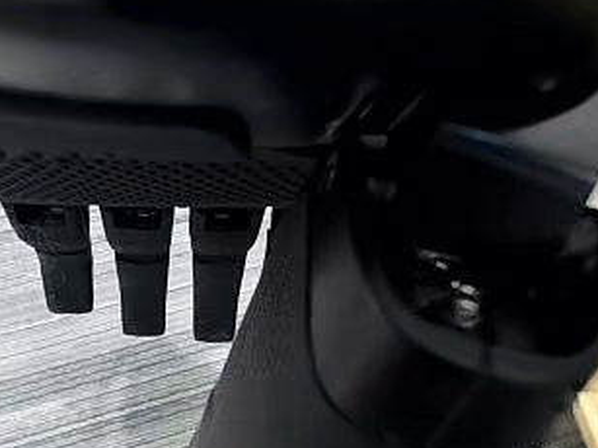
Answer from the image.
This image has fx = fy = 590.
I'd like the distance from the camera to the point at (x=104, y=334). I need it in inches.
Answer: About 20.4 in
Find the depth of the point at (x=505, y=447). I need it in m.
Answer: About 0.056 m
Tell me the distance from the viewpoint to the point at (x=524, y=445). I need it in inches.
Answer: About 2.2 in
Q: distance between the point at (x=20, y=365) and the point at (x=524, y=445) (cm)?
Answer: About 52.2 cm
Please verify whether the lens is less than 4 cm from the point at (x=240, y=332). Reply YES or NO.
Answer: NO
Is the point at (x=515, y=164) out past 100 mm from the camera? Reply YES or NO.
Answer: NO
